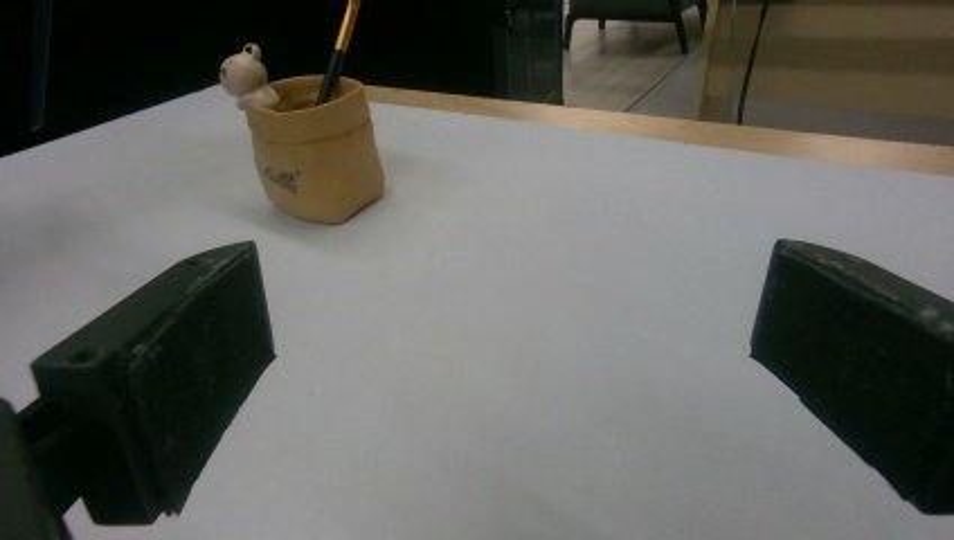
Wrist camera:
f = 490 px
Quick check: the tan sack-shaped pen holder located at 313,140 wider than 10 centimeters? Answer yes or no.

No.

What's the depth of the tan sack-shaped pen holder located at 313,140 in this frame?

0.288 meters.

